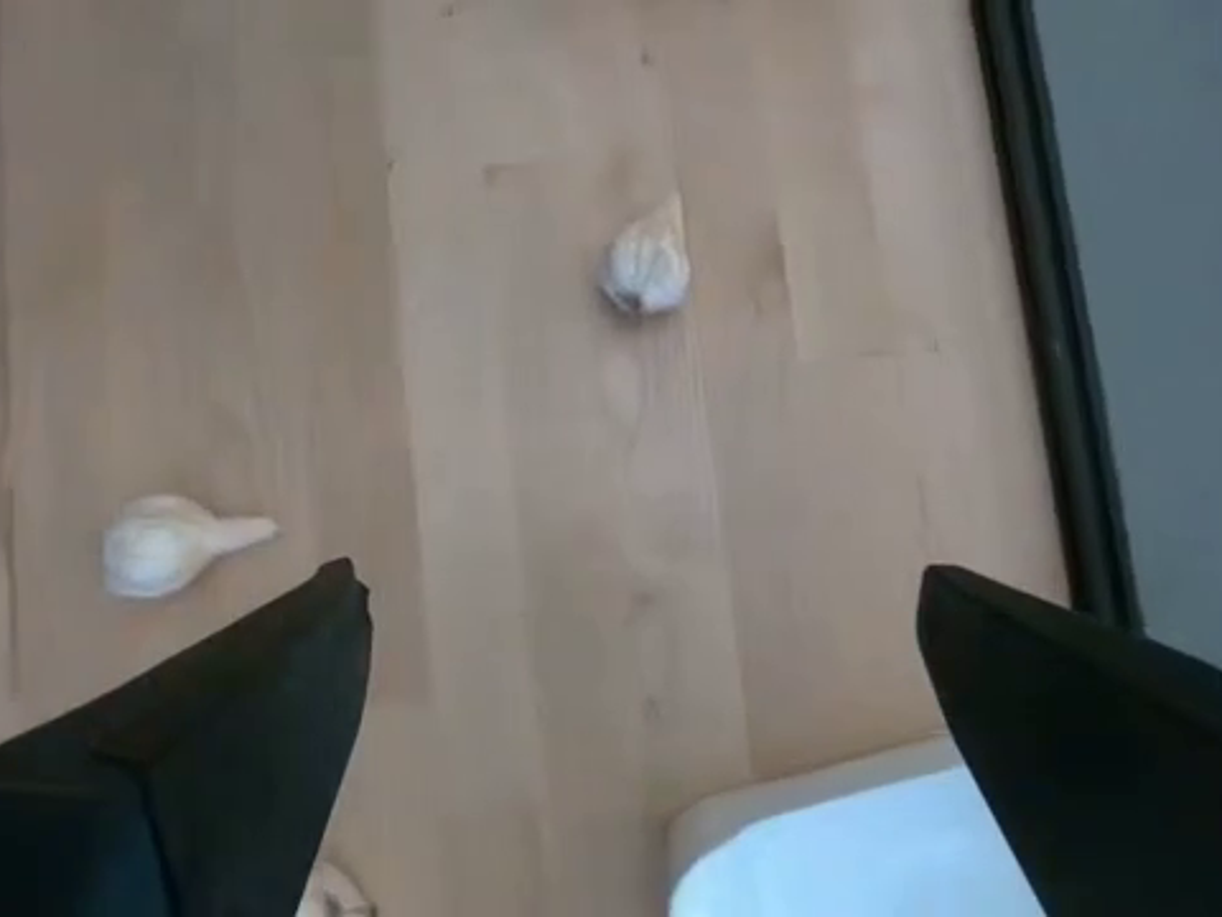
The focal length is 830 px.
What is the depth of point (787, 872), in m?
0.360
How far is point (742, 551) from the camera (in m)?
0.385
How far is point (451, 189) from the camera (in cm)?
40.2
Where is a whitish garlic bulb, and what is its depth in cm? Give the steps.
Location: (169, 536)
Opposite edges: (156, 494), (200, 572)
Size in pixels = sqrt((200 - 156)^2 + (572 - 494)^2) = 90 px
True size ≈ 3.8 cm
Distance from the camera = focal length * true size / size in pixels = 830 * 3.8 / 90 = 35.0 cm
